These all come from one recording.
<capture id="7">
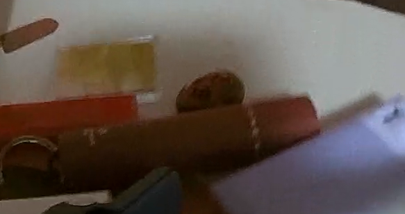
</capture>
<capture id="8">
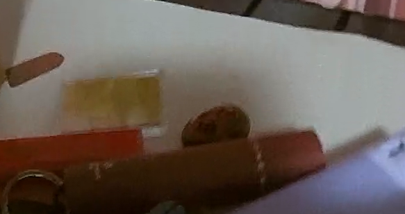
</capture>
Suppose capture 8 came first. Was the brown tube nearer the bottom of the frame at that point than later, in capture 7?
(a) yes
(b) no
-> (a)
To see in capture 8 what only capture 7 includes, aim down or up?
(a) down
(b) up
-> (a)
